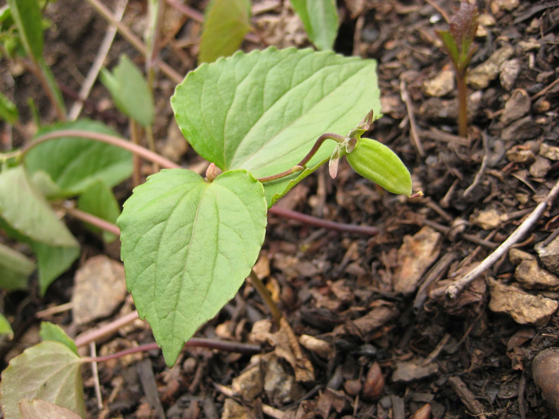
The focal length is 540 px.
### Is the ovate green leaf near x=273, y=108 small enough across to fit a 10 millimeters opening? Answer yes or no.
No.

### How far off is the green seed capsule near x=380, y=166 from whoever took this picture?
69 millimeters.

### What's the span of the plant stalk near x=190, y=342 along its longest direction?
30 millimeters.

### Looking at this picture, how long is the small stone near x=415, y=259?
12 millimeters.

